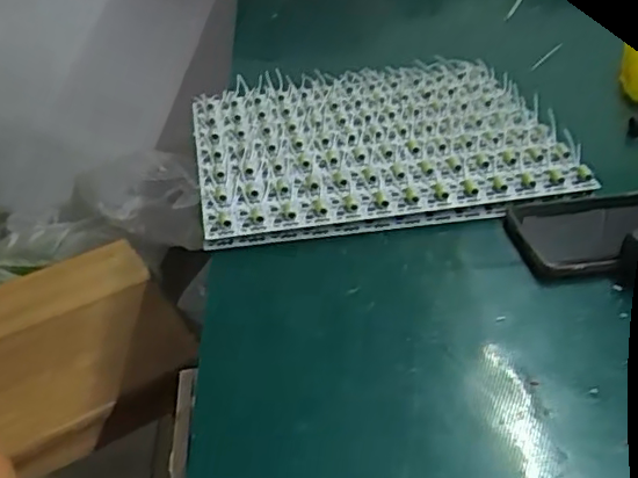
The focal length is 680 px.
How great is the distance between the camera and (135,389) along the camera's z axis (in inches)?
26.38

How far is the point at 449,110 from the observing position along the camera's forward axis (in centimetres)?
59.3

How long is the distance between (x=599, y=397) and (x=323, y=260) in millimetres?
189

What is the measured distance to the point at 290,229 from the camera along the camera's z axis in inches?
18.61

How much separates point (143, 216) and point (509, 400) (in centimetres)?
109.7

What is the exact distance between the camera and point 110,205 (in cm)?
143.3

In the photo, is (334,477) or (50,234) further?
(50,234)

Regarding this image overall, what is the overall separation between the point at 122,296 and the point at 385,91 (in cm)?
36.6

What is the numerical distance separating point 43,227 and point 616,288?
136.2 centimetres

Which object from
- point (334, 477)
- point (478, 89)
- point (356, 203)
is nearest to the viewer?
point (334, 477)

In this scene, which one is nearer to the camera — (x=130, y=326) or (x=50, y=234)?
(x=130, y=326)

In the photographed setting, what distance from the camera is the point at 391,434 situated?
0.339 m

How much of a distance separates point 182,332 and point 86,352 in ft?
0.340

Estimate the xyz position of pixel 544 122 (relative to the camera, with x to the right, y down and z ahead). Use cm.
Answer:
(18.7, -9.7, 56.1)

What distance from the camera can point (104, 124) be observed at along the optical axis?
151.1 centimetres

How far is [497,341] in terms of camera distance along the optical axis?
0.383 metres

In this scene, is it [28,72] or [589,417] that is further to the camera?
[28,72]

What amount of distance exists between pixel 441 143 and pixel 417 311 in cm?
18.9

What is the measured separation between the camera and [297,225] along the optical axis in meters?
0.474

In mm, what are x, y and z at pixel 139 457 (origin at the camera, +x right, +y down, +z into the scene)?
(-319, 389, 1206)

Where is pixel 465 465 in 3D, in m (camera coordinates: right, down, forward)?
(0.071, 0.109, 0.326)

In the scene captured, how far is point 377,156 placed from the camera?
0.535 metres

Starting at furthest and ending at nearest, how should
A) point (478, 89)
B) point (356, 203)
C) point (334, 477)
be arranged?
point (478, 89) → point (356, 203) → point (334, 477)
